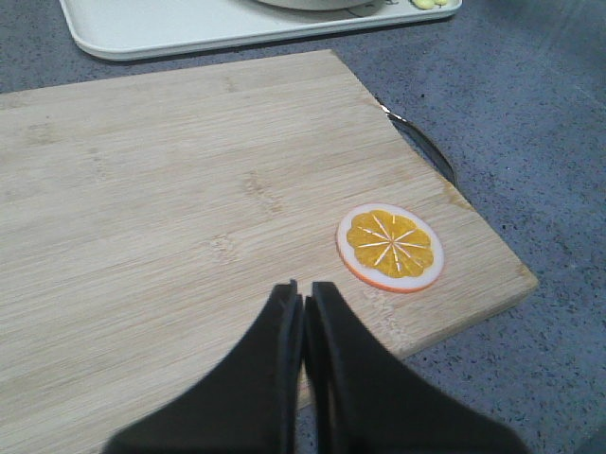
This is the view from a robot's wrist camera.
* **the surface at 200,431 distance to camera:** 2.4 in
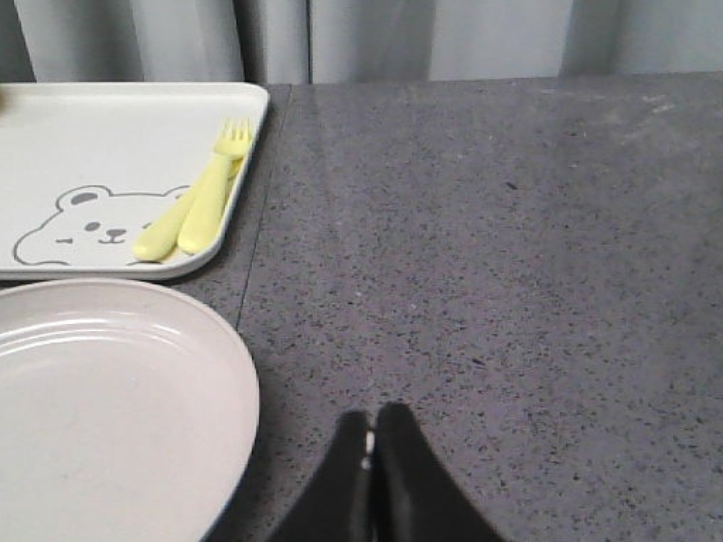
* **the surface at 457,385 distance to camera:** 13.0 in
